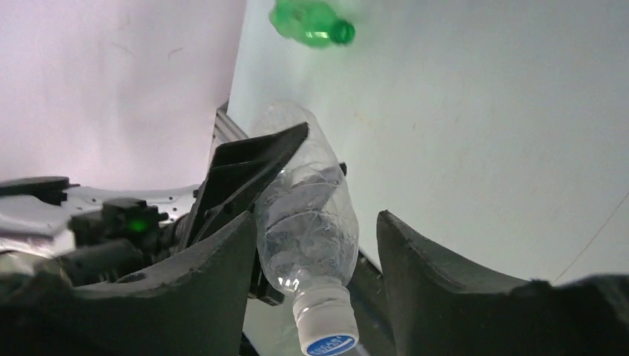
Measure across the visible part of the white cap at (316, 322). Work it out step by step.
True size ≈ 2.7 cm
Edge pixels: (297, 327), (353, 315)
Size in pixels = sqrt((353 - 297)^2 + (327 - 315)^2) = 57 px
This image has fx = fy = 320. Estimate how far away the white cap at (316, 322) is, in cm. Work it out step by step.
Depth = focal length * true size / size in pixels = 320 * 2.7 / 57 = 15.2 cm
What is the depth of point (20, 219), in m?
0.36
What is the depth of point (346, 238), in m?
0.18
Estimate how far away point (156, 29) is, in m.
0.62
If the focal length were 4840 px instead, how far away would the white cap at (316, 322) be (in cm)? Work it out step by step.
Depth = focal length * true size / size in pixels = 4840 * 2.7 / 57 = 229.3 cm
